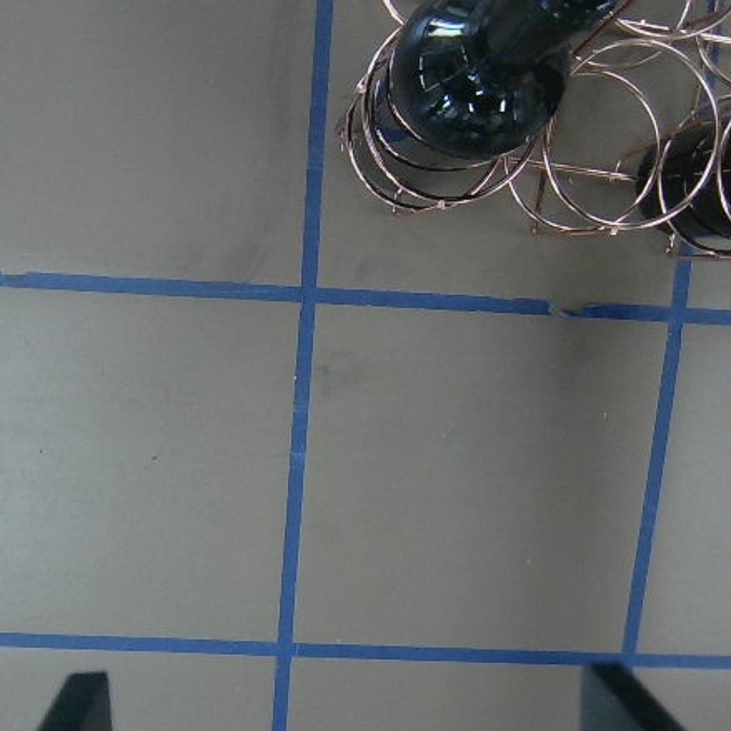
To line the gripper up with the bottle at (x=477, y=70), it should move 0.059 m right and 0.168 m up.
Projected onto the approach axis, the distance from the fingertips to the bottle at (x=477, y=70) comes to 0.140 m.
